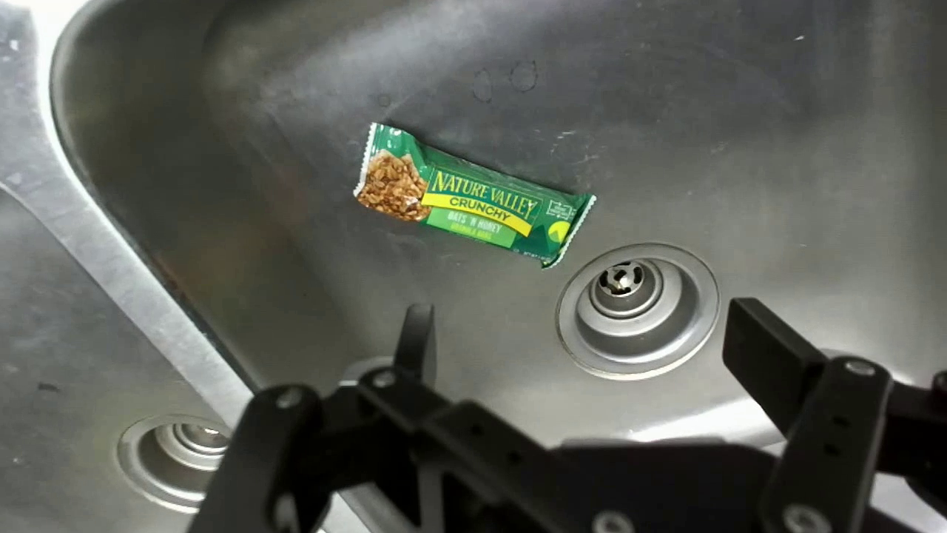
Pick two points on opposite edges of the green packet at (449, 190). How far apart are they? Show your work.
Real span ≈ 13.1 cm
Edges: (362, 161), (574, 233)
Span in the image = √((574 − 362)² + (233 − 161)²) = 224 px
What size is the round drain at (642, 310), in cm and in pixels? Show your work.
Real span ≈ 11.4 cm
Edges: (559, 334), (717, 289)
Span in the image = √((717 − 559)² + (334 − 289)²) = 164 px
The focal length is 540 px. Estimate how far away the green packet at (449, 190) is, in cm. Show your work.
Depth = focal length × real span ÷ span in the image = 540 × 13.1 ÷ 224 = 31.6 cm
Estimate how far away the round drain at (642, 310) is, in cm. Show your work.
Depth = focal length × real span ÷ span in the image = 540 × 11.4 ÷ 164 = 37.5 cm
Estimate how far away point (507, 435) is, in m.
0.09
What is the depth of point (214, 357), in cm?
22.9
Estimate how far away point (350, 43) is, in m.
0.28
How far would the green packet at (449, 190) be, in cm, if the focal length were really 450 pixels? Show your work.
Depth = focal length × real span ÷ span in the image = 450 × 13.1 ÷ 224 = 26.3 cm
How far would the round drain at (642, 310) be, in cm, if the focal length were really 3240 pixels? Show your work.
Depth = focal length × real span ÷ span in the image = 3240 × 11.4 ÷ 164 = 225.2 cm
